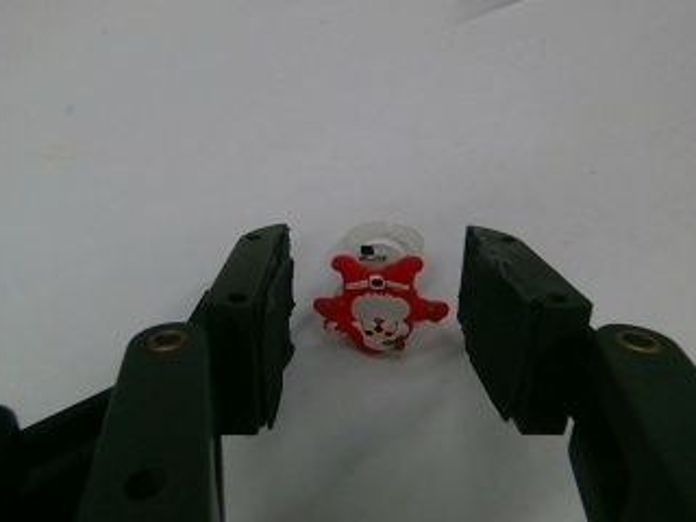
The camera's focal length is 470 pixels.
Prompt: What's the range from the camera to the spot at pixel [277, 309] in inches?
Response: about 3.4in

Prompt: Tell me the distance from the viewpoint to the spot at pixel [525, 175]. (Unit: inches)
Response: about 5.6in

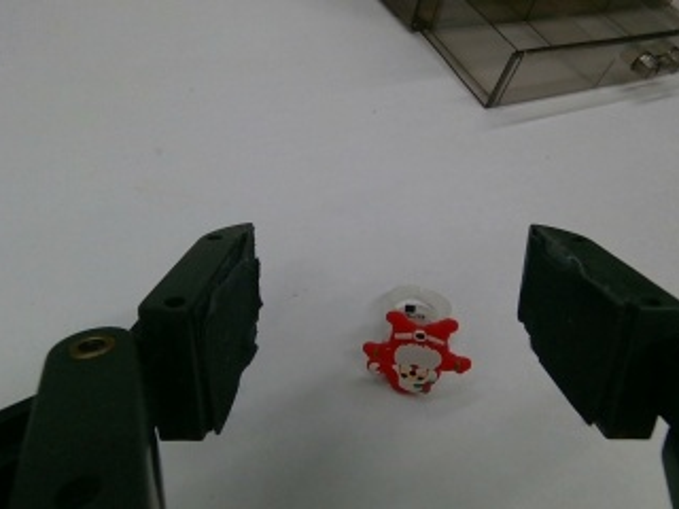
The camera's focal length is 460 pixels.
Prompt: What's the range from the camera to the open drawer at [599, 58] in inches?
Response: about 8.8in

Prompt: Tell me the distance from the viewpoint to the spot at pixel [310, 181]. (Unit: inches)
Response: about 7.0in

